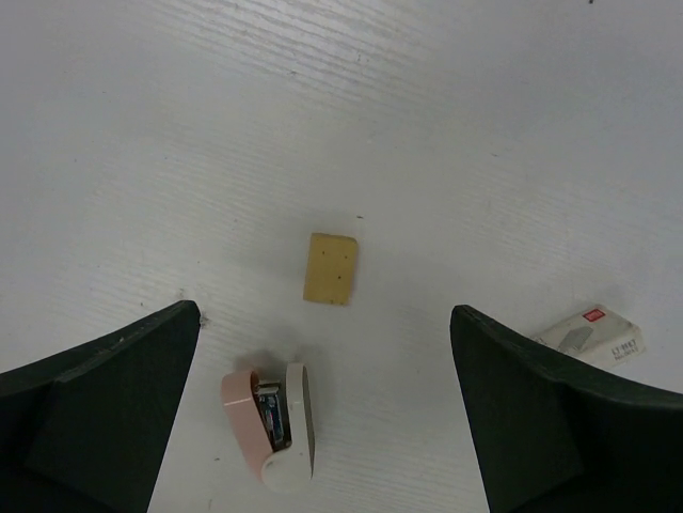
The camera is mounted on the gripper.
The camera is separated from the pink-and-white dispenser seen at [272, 424] by 8.2 inches.
The front-to-back separation from pixel [85, 358] back to pixel [229, 314] is 4.9 inches.
The vector from the pink-and-white dispenser seen at [272, 424] to the flat yellow eraser seen at [330, 268] has a length of 3.3 inches.
The depth of the flat yellow eraser seen at [330, 268] is 7.9 inches.
Between pixel [525, 437] and pixel [448, 456], the one that comes first in depth is pixel [525, 437].
The camera depth at pixel [192, 222] is 8.0 inches.
